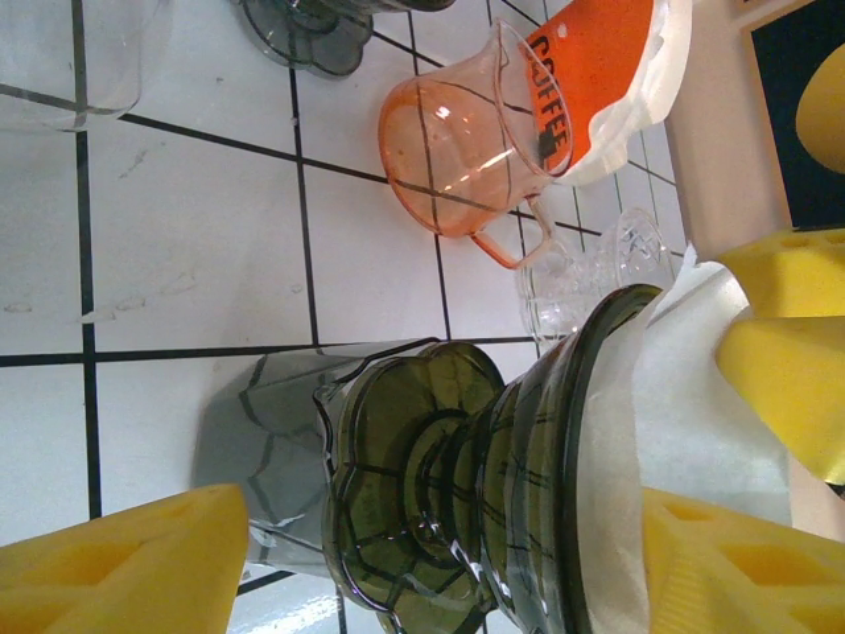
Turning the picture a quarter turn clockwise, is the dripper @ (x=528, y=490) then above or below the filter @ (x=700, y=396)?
above

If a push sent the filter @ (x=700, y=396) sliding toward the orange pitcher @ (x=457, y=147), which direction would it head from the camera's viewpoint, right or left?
left

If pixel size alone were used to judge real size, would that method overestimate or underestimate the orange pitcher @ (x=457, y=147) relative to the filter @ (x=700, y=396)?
underestimate

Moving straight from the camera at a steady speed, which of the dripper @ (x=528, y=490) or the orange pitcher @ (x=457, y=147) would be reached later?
the orange pitcher

